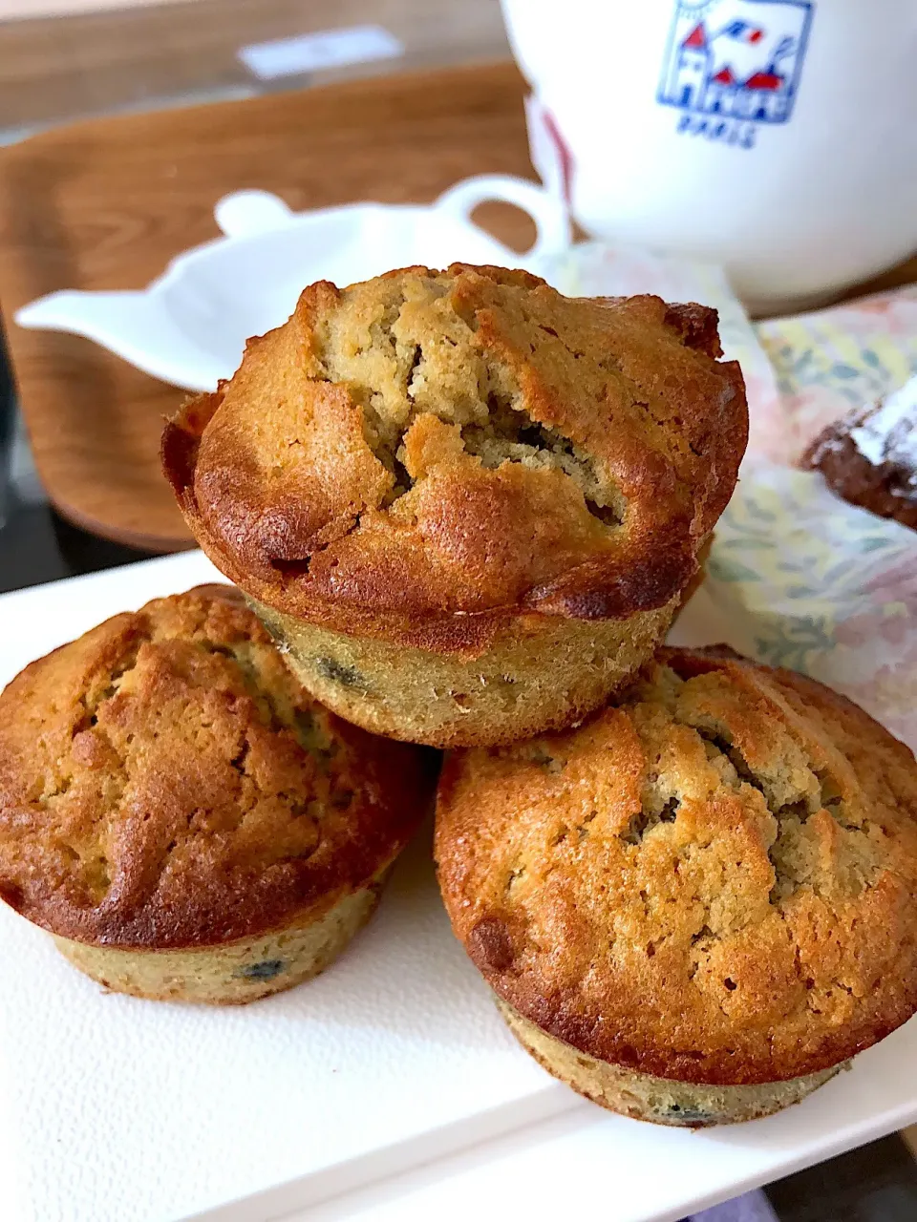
The estimated depth of the muffin at column 466, row 494 from the camera is 0.228 metres.
In camera coordinates, the spot at pixel column 807, row 591 has a depth of 0.295 metres.
The distance from the camera to the spot at pixel column 285, row 839 is 0.247 metres.
The spot at pixel column 807, row 591 and the muffin at column 466, row 494 sit about 0.091 metres from each other.
